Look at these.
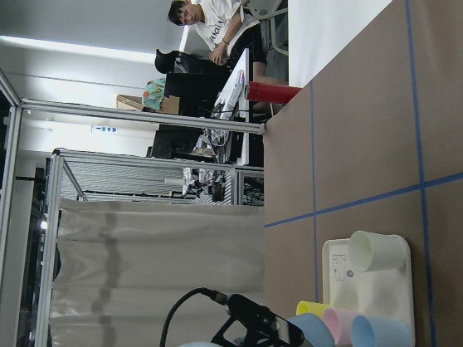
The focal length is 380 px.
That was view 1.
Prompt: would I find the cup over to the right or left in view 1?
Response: right

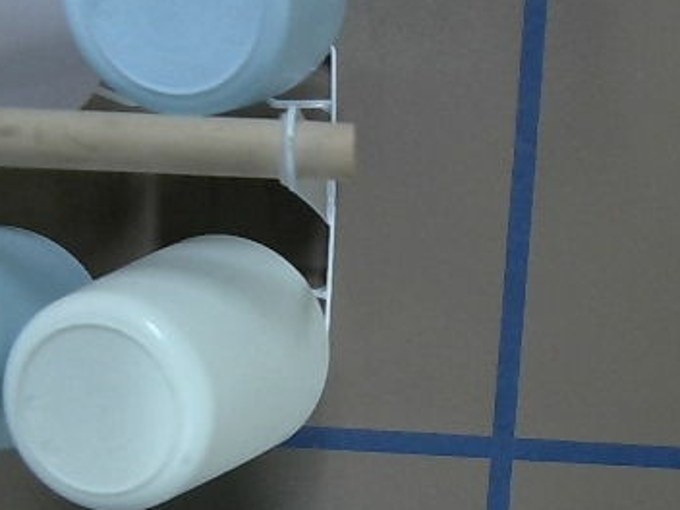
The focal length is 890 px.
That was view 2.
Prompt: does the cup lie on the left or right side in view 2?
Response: left

